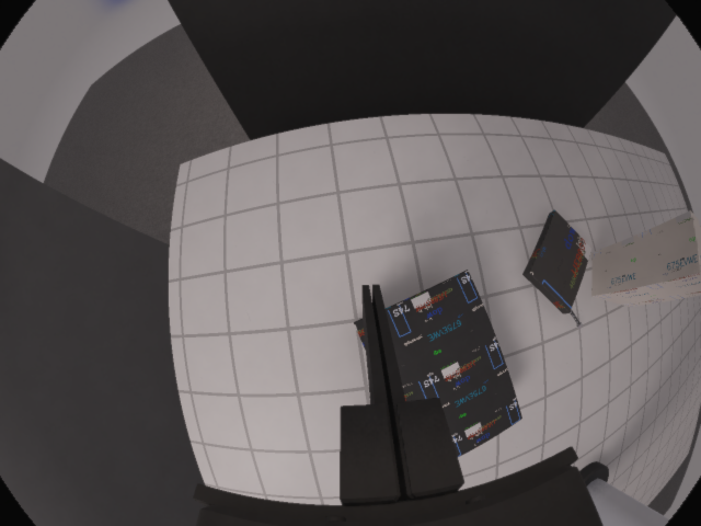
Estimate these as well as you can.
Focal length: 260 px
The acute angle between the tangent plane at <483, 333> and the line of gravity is 90°.
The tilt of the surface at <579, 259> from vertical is 90°.
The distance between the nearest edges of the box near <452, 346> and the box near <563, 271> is 7.4 centimetres.
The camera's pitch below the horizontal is 77°.
